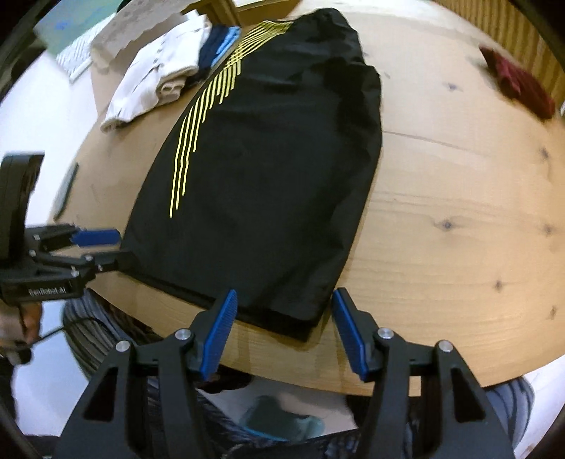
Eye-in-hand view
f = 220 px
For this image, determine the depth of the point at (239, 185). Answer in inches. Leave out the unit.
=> 7
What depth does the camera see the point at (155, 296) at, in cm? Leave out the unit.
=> 16
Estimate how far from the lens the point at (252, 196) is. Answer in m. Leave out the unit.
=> 0.16
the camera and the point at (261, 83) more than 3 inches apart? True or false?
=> True
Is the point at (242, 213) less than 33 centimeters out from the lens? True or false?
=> True
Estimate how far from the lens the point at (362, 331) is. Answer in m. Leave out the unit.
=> 0.08
